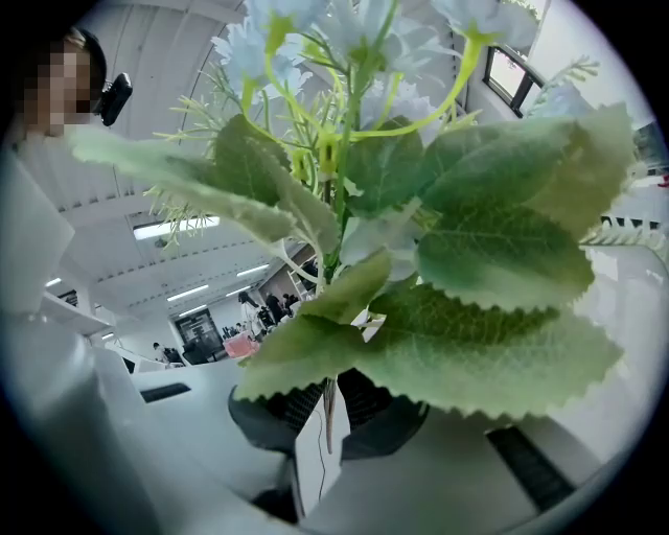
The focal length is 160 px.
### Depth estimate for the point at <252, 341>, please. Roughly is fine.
3.16 metres

